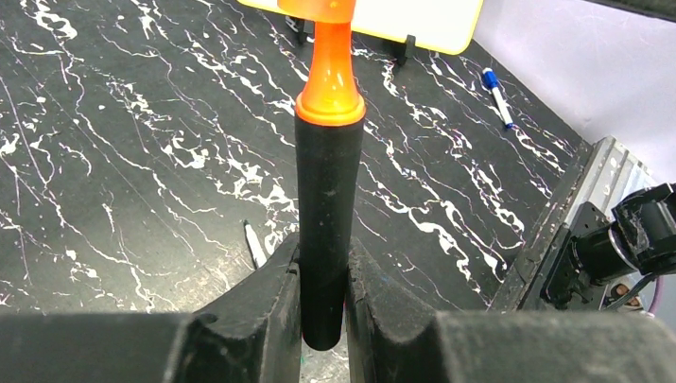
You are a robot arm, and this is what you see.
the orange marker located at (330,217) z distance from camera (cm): 10
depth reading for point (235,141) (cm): 42
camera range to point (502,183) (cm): 55
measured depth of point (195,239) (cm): 36
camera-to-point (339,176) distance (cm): 10
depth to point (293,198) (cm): 41
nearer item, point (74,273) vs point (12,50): point (74,273)
